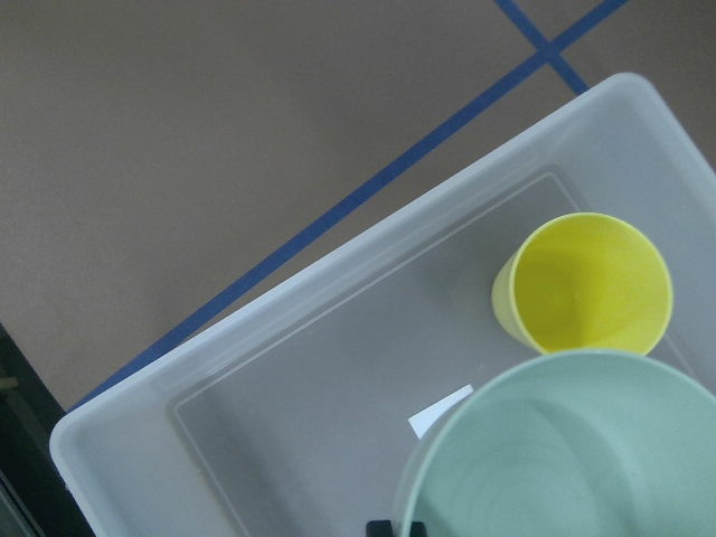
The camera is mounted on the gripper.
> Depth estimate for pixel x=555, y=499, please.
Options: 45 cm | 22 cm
22 cm
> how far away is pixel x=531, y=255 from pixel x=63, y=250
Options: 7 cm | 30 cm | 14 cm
30 cm
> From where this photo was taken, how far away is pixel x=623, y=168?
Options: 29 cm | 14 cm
29 cm
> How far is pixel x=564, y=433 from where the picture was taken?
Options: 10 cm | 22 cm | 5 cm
22 cm
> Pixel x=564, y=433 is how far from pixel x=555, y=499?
3 cm
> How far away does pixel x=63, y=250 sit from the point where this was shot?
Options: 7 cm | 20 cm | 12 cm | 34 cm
34 cm
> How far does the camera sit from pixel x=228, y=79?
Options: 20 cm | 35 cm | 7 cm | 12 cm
35 cm
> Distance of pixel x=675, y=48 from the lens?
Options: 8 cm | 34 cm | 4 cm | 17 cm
34 cm
